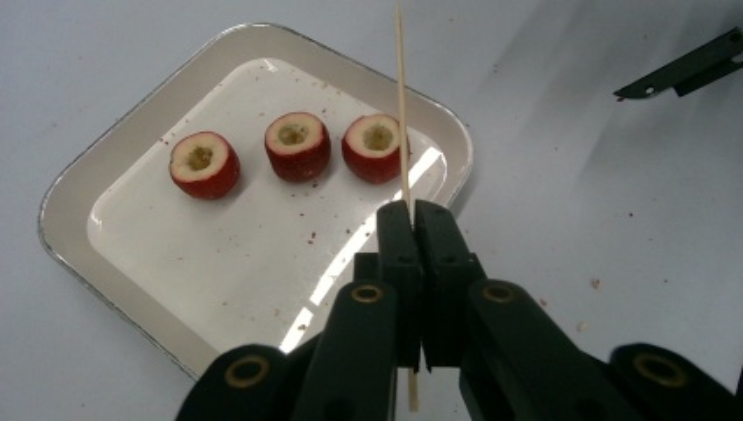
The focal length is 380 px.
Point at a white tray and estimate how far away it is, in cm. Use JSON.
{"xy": [223, 271], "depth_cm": 16.3}
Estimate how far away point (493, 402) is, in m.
0.065
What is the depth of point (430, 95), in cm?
20.4
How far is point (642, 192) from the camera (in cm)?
17.7
